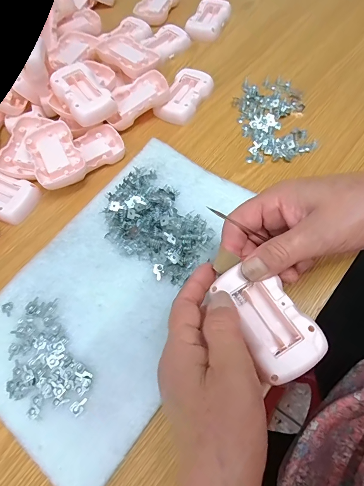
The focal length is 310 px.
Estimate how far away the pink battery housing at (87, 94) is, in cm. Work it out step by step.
Edges: (62, 67), (105, 120)
True size ≈ 8.4 cm
Size in the image = √((105 - 62)² + (120 - 67)²) = 68 px
Depth = focal length × true size / size in the image = 310 × 8.4 / 68 = 38.3 cm
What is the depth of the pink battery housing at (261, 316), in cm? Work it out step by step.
Edges: (234, 266), (303, 374)
True size ≈ 9.4 cm
Size in the image = √((303 - 234)² + (374 - 266)²) = 128 px
Depth = focal length × true size / size in the image = 310 × 9.4 / 128 = 22.8 cm
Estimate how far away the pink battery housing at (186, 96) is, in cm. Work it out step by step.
Edges: (202, 71), (167, 122)
True size ≈ 8.2 cm
Size in the image = √((202 - 167)² + (122 - 71)²) = 62 px
Depth = focal length × true size / size in the image = 310 × 8.2 / 62 = 41.0 cm
